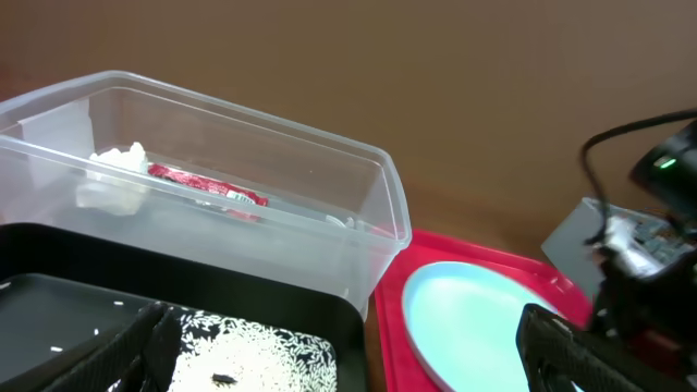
Of the red wrapper at pixel column 168, row 170 and the plate at pixel column 463, row 303, the manipulator's fingertips sit nearer to the plate.
